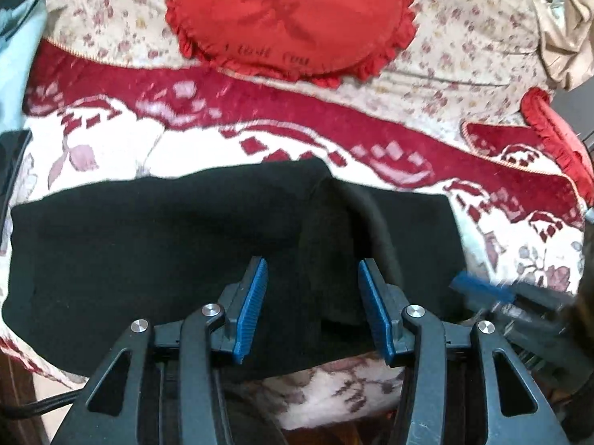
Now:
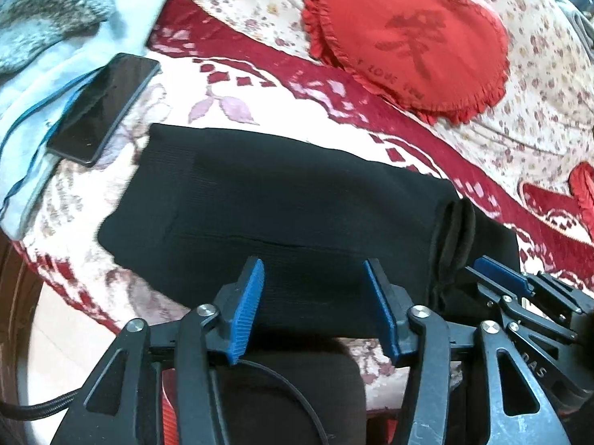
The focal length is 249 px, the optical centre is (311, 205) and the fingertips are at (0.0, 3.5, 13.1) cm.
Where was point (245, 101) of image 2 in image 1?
[90, 145]
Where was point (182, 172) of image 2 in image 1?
[32, 248]
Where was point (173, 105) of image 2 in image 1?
[38, 173]
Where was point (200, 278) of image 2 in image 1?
[68, 349]
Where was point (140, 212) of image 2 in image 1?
[17, 294]
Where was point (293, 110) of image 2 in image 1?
[132, 135]
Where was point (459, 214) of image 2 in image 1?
[326, 201]
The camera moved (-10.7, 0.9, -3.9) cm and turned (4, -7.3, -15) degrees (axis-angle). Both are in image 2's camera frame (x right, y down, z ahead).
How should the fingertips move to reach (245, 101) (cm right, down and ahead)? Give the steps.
Match in image 1: (90, 145)
Lens distortion: too large to triangulate
Depth ≈ 24.0 cm
Right of the camera ≈ -7.0 cm
Down from the camera ≈ -11.0 cm
From the fingertips = (right, down, depth) − fingertips = (-7.0, -11.0, 24.0) − (0.0, 3.5, 13.1) = (-7.0, -14.5, 10.9) cm
If I closed now, would that point be between the fingertips? no
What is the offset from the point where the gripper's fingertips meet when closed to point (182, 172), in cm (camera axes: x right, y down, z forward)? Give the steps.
Match in image 1: (32, 248)
Lens distortion: too large to triangulate
Depth ≈ 15.4 cm
Right of the camera ≈ -8.9 cm
Down from the camera ≈ -2.3 cm
From the fingertips = (right, down, depth) − fingertips = (-8.9, -2.3, 15.4) − (0.0, 3.5, 13.1) = (-8.9, -5.8, 2.3) cm
If I closed now, would that point be between the fingertips? no
